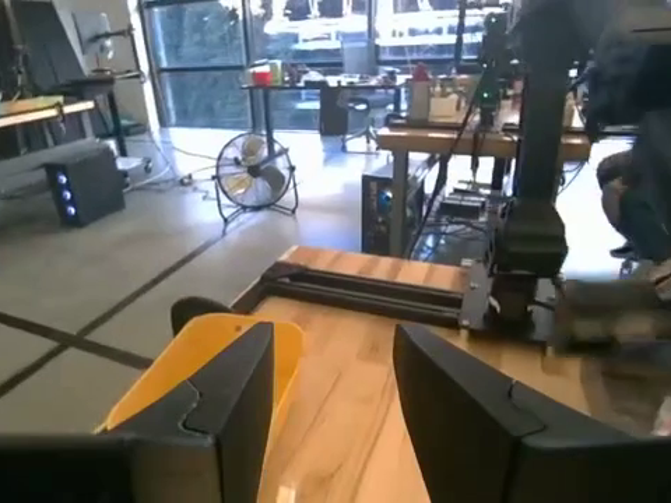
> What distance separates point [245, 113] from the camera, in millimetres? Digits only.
5030
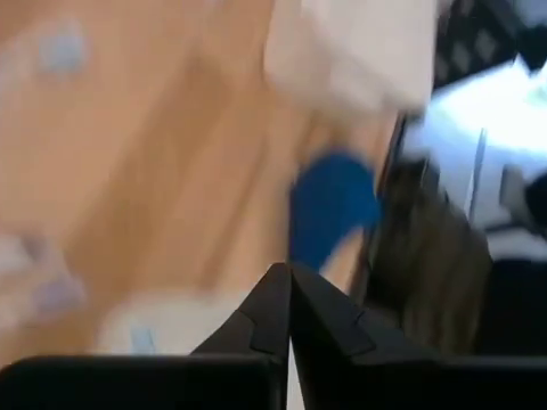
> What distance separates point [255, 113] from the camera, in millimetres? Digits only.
324
